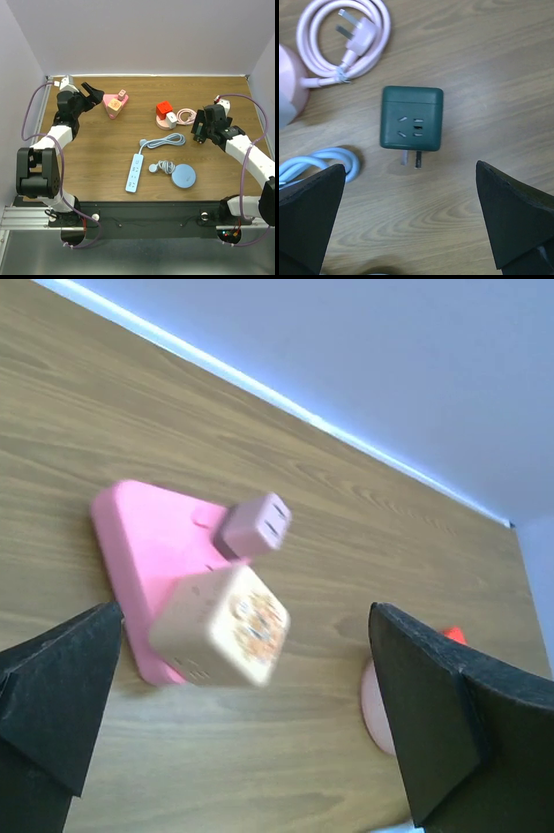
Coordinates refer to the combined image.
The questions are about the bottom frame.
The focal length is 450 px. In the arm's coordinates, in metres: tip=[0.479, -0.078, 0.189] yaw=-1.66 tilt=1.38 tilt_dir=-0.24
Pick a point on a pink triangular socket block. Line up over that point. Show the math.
Pink triangular socket block: pixel (149, 568)
Spot straight below the gripper: (71, 685)
Error right in the image ≈ 0.022 m
Error up in the image ≈ 0.068 m
Image right, in the arm's axes = (cos(yaw), sin(yaw)) = (cos(-1.66), sin(-1.66)) = (-0.089, -0.996)
Image up, in the arm's axes = (-sin(yaw), cos(yaw)) = (0.996, -0.089)
Move = error right * image right + error up * image up = 0.022 * (-0.089, -0.996) + 0.068 * (0.996, -0.089) = (0.066, -0.028) m
New position = tip + move = (0.479, -0.078) + (0.066, -0.028) = (0.545, -0.106) m
Length of the move = sqrt(0.066^2 + (-0.028)^2) = 0.072 m
Lined up to begin with (within 0.02 m)? 0.072 >= 0.02, so no
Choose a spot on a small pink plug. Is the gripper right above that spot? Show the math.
Small pink plug: pixel (257, 524)
Spot straight below the gripper: (71, 685)
Error right in the image ≈ 0.079 m
Error up in the image ≈ 0.103 m
Image right, in the arm's axes = (cos(yaw), sin(yaw)) = (cos(-1.66), sin(-1.66)) = (-0.089, -0.996)
Image up, in the arm's axes = (-sin(yaw), cos(yaw)) = (0.996, -0.089)
Move = error right * image right + error up * image up = 0.079 * (-0.089, -0.996) + 0.103 * (0.996, -0.089) = (0.096, -0.088) m
New position = tip + move = (0.479, -0.078) + (0.096, -0.088) = (0.575, -0.166) m
Length of the move = sqrt(0.096^2 + (-0.088)^2) = 0.130 m
Lined up (within 0.02 m)? 0.130 >= 0.02, so no
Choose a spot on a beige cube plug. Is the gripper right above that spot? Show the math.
Beige cube plug: pixel (225, 625)
Spot straight below the gripper: (71, 685)
Error right in the image ≈ 0.048 m
Error up in the image ≈ 0.024 m
Image right, in the arm's axes = (cos(yaw), sin(yaw)) = (cos(-1.66), sin(-1.66)) = (-0.089, -0.996)
Image up, in the arm's axes = (-sin(yaw), cos(yaw)) = (0.996, -0.089)
Move = error right * image right + error up * image up = 0.048 * (-0.089, -0.996) + 0.024 * (0.996, -0.089) = (0.020, -0.050) m
New position = tip + move = (0.479, -0.078) + (0.020, -0.050) = (0.499, -0.128) m
Length of the move = sqrt(0.020^2 + (-0.050)^2) = 0.054 m
Lined up (within 0.02 m)? 0.054 >= 0.02, so no
